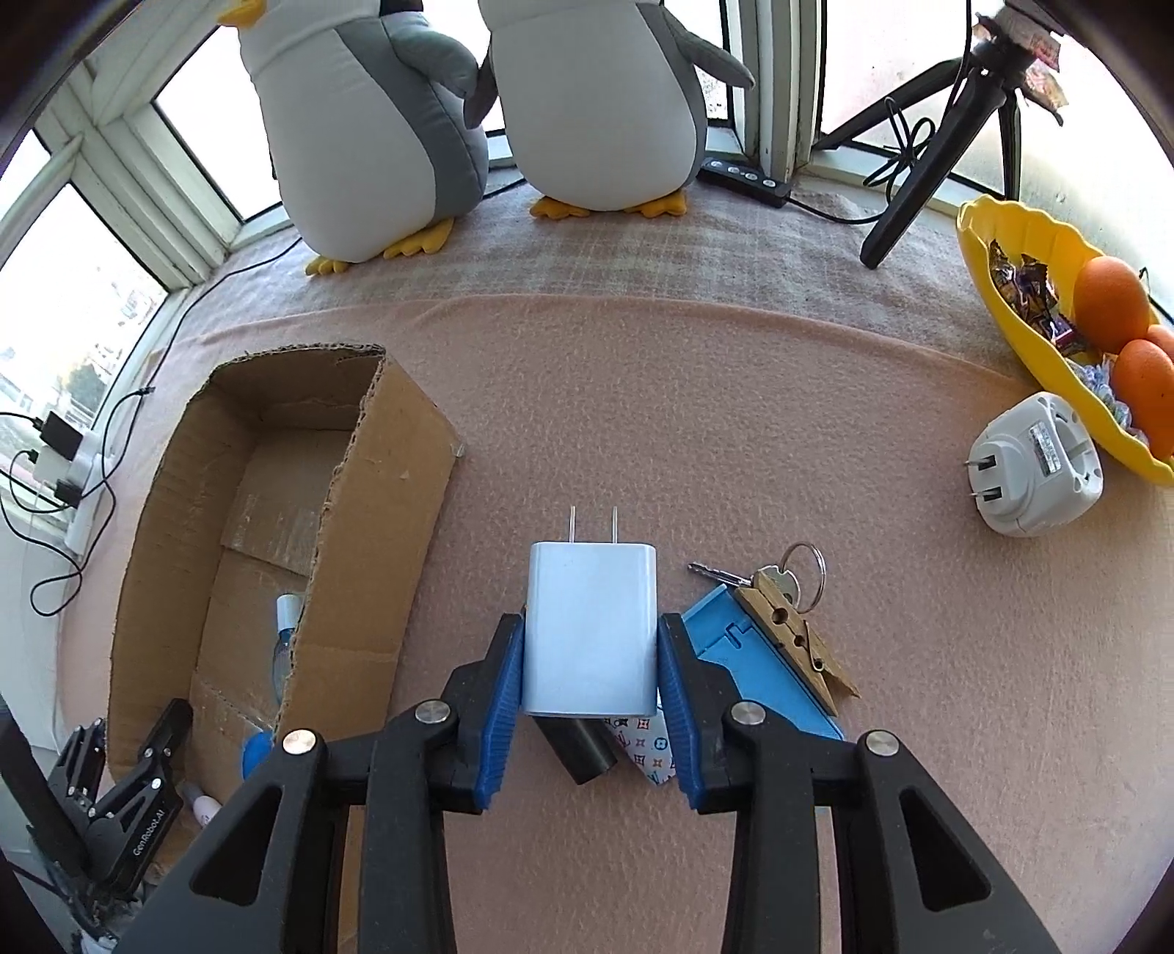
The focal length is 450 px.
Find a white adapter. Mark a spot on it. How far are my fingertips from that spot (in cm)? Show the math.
Where the fingertips would meet: pixel (593, 634), depth ≈ 12.9 cm
White adapter: pixel (588, 650), depth ≈ 10.9 cm
Forward = object depth - fingertip depth = 10.9 - 12.9 = -2.0 cm
Right of the fingertips ≈ -0.1 cm
Down from the fingertips ≈ -0.1 cm
Total distance = √(forward² + right² + down²) = √((-2.0)² + (-0.1)² + (-0.1)²) = 2.0 cm
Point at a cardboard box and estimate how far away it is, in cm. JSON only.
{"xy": [303, 475], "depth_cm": 20.4}
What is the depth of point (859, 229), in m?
0.212
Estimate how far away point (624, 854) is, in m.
0.127
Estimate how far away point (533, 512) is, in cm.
18.0
